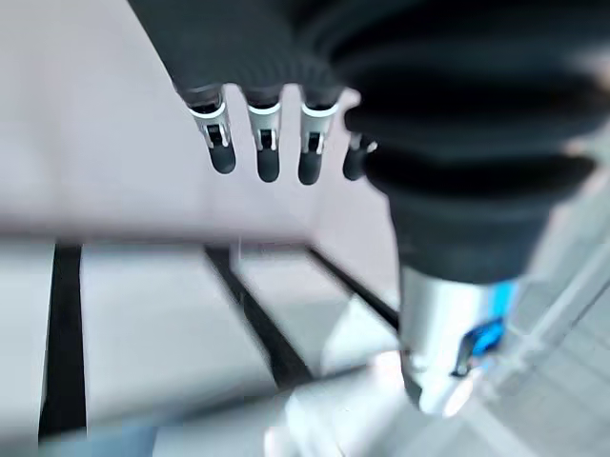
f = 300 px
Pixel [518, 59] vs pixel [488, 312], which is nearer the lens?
Weighing pixel [518, 59] against pixel [488, 312] for camera distance, the nearer is pixel [518, 59].
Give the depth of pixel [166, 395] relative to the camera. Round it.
The camera depth at pixel [166, 395] is 8 inches.
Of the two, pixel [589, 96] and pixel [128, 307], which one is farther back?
Of pixel [589, 96] and pixel [128, 307], the one sitting further away is pixel [128, 307].
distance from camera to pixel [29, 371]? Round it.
The camera's distance to pixel [29, 371] comes out to 8 inches.
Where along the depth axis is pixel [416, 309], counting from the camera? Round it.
The camera's distance to pixel [416, 309] comes out to 3 inches.
